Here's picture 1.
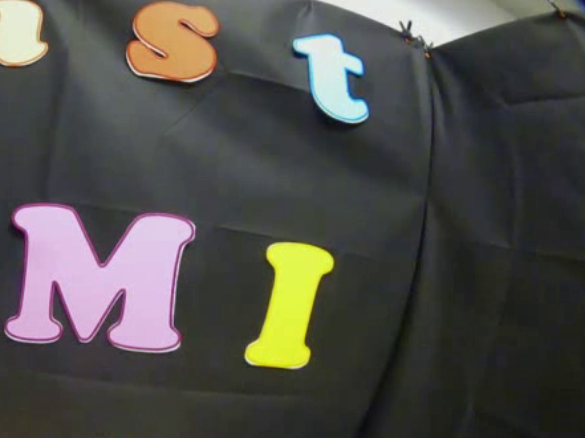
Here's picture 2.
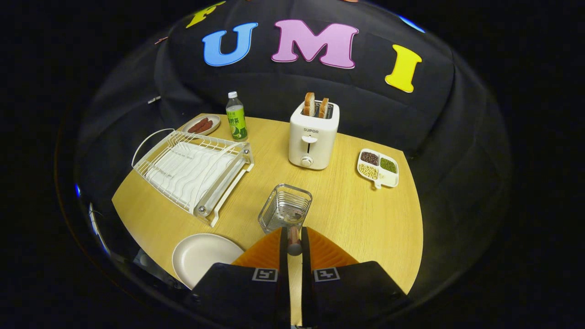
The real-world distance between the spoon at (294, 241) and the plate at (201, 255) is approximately 0.263 meters.
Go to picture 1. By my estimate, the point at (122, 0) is 0.842 meters from the camera.
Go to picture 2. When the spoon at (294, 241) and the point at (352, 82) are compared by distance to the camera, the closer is the spoon at (294, 241).
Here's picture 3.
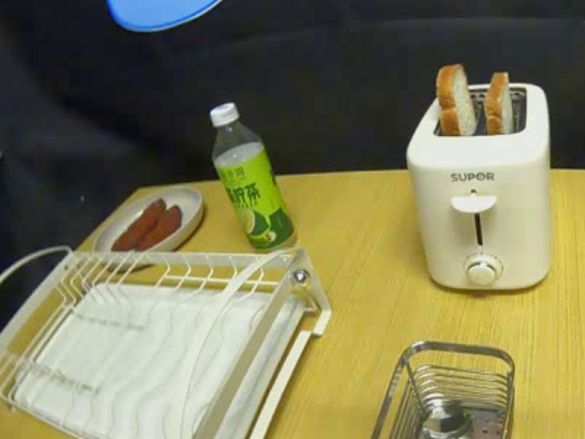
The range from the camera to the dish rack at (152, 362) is 0.472 meters.
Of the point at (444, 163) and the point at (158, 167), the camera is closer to the point at (444, 163).
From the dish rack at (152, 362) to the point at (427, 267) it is 0.306 meters.
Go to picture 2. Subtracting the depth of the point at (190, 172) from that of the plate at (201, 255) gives -0.156 meters.
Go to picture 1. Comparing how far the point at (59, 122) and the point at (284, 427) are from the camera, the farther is the point at (284, 427).
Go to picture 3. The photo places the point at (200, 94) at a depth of 0.825 meters.
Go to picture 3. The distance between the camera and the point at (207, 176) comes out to 0.932 meters.
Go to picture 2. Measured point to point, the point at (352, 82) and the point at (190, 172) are 0.715 meters apart.
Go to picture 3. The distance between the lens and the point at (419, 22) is 0.621 meters.
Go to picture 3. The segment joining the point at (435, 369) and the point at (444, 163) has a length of 0.183 meters.
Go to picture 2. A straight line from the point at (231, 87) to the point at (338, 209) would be 0.774 meters long.
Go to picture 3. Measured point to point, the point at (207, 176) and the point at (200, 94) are 0.187 meters apart.
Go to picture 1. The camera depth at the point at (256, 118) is 0.922 meters.
